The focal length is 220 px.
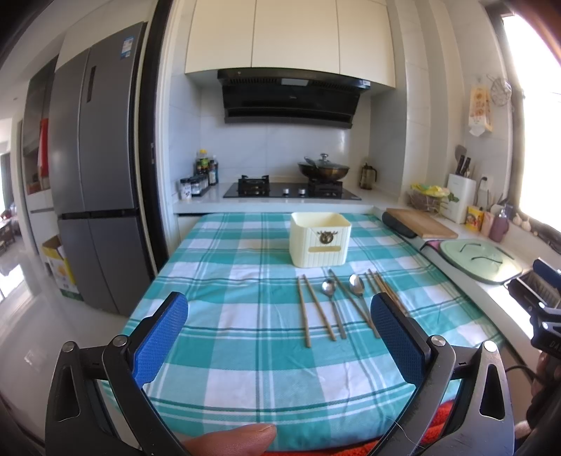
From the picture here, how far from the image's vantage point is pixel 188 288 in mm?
489

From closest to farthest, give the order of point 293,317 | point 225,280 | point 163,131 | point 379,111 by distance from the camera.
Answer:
1. point 293,317
2. point 225,280
3. point 163,131
4. point 379,111

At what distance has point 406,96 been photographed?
0.899m

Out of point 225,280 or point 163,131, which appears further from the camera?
point 163,131

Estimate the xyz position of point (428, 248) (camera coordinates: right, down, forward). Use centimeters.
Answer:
(50.8, 5.4, 60.4)

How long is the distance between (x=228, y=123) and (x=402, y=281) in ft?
4.370

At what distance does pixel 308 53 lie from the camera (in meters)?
0.888

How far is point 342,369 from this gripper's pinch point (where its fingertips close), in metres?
0.273

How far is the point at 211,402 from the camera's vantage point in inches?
9.09

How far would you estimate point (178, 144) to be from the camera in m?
0.992

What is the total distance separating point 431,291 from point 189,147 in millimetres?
1369

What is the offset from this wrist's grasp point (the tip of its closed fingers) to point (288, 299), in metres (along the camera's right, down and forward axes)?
(0.022, 0.117, 0.345)

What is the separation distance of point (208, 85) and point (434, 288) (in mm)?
1632

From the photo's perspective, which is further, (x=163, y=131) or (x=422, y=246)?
(x=163, y=131)

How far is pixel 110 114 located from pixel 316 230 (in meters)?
1.104

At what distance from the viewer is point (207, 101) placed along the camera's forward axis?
1272 mm

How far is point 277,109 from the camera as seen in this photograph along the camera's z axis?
1.234m

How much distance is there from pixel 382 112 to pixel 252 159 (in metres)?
0.982

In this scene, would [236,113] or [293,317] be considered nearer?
[293,317]

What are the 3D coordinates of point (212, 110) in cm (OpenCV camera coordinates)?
(-46.4, -85.7, 130.3)

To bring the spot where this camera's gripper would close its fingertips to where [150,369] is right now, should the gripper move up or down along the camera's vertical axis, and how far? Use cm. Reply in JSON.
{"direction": "down", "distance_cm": 2.1}

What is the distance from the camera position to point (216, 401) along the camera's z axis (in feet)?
0.764

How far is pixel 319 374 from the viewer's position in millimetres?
289

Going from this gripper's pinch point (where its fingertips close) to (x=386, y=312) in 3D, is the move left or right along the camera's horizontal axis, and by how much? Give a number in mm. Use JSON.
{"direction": "right", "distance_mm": 52}

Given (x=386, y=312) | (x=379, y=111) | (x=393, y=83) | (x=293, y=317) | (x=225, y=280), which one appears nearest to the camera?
(x=386, y=312)

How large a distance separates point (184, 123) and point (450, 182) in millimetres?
1504

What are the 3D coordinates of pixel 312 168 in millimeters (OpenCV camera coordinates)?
(186, -350, 1141)
